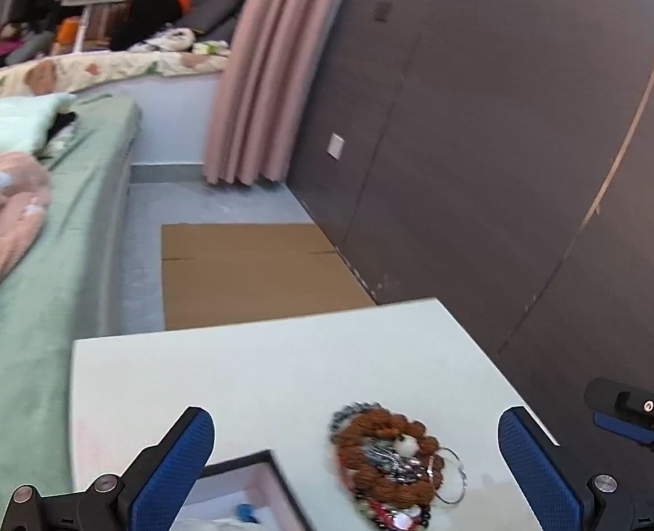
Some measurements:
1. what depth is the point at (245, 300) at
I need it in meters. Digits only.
1.042
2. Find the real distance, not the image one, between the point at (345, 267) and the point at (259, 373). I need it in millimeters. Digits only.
1044
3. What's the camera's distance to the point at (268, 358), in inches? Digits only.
12.3
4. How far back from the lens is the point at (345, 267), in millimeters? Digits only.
1326
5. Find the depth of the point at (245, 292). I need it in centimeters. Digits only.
106.7
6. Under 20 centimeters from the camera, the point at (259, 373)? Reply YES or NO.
NO
